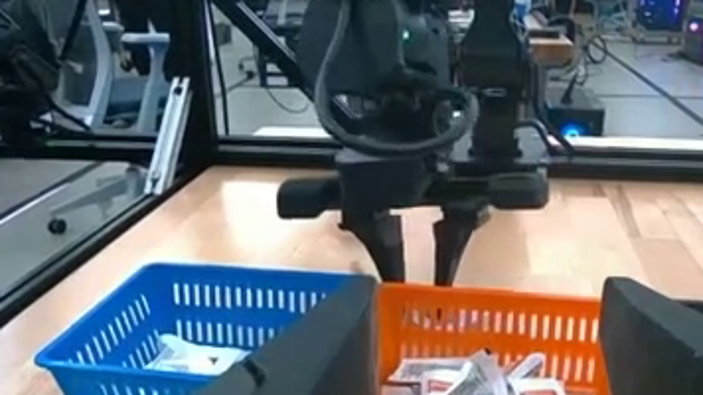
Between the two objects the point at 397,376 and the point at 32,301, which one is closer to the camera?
the point at 397,376

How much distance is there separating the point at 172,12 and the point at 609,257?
54.5 cm

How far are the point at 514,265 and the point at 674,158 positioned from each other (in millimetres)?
314

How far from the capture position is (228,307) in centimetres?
42.4

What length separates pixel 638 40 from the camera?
3.811m

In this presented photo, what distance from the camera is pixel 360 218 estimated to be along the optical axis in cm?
42.1

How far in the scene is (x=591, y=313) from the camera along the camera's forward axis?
1.201 ft

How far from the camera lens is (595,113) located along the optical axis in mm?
2048

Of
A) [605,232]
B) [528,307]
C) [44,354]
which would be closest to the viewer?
[44,354]

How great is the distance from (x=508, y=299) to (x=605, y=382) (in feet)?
0.244

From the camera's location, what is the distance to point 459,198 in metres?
0.421

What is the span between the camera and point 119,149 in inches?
32.27

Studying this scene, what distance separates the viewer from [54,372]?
1.080 feet

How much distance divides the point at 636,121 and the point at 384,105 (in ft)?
8.412

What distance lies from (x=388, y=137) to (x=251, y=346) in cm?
16.6

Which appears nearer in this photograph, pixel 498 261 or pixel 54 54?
pixel 498 261

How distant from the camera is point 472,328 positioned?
38.7 centimetres

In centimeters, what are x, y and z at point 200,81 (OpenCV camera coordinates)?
(-17.4, -13.5, 77.6)

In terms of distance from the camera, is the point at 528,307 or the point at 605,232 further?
the point at 605,232

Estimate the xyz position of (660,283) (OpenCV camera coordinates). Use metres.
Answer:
(0.250, 0.069, 0.494)

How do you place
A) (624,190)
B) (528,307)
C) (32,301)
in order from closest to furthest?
(528,307)
(32,301)
(624,190)

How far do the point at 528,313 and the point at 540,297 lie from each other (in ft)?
0.041

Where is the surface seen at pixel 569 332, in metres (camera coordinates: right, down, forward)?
(0.131, 0.081, 0.372)
